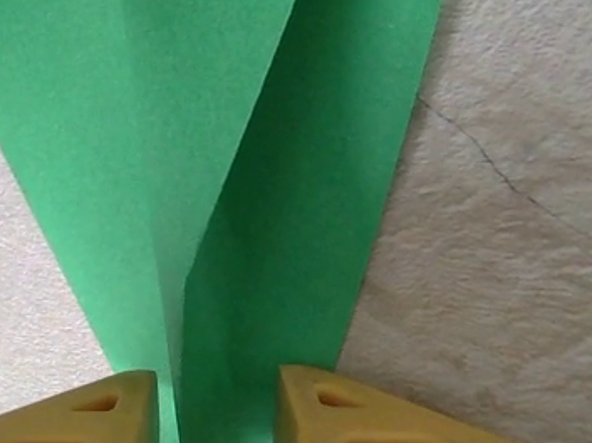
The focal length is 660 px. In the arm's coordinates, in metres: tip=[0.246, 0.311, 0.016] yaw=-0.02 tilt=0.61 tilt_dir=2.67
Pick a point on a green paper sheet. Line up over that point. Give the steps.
Green paper sheet: at (207, 203)
Going straight down, the gripper lands at: (220, 397)
Error right in the image ≈ 0.000 m
Error up in the image ≈ 0.030 m
Image right, in the arm's axes = (cos(yaw), sin(yaw)) = (cos(-0.02), sin(-0.02)) = (1.000, -0.020)
Image up, in the arm's axes = (-sin(yaw), cos(yaw)) = (0.020, 1.000)
Move = error right × image right + error up × image up = 0.000 × (1.000, -0.020) + 0.030 × (0.020, 1.000) = (0.001, 0.030) m
Target = tip + move = (0.246, 0.311) + (0.001, 0.030) = (0.247, 0.341) m
Length of the move = √(0.001² + 0.030²) = 0.030 m
Lined up before moving (within 0.02 m)? 0.030 ≥ 0.02, so no
